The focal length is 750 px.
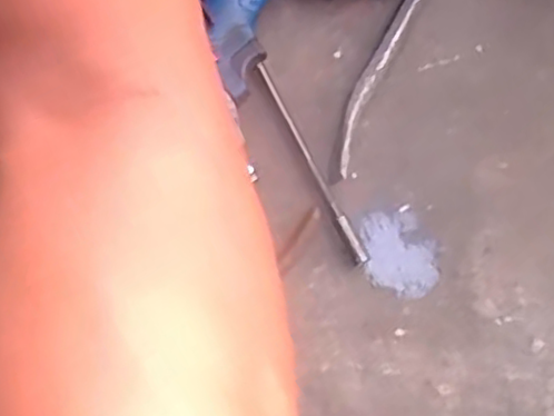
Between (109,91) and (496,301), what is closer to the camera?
(109,91)

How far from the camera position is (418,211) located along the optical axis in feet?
1.72

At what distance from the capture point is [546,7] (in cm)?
55.7

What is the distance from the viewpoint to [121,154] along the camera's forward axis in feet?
0.60

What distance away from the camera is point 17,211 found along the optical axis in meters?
0.18

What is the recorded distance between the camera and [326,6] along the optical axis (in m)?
0.56

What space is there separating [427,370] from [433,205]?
11.3 cm

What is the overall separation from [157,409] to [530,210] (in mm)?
419

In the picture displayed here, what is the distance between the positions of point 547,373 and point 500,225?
0.10 meters

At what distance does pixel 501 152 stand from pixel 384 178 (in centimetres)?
8.7

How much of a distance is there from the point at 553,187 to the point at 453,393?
0.527ft

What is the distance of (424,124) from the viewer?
53.9 cm

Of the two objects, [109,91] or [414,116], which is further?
[414,116]

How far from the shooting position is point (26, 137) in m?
0.19

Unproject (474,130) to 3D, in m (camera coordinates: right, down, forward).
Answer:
(0.143, -0.056, 0.539)

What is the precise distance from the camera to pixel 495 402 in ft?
1.62

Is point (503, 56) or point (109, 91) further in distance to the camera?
point (503, 56)

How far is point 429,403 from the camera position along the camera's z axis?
49.1 centimetres

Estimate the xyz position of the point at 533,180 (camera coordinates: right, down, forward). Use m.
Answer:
(0.182, -0.019, 0.526)

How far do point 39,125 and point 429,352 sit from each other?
0.37 m

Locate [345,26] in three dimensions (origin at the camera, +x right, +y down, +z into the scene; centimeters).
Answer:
(5.0, -13.4, 54.7)
